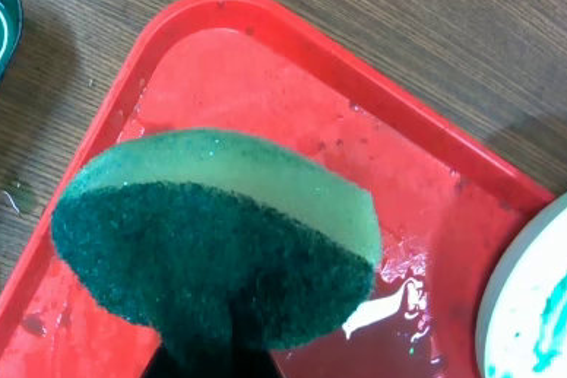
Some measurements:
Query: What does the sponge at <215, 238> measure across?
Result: 2.1 inches
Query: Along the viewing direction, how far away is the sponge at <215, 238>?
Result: 2.9 inches or so.
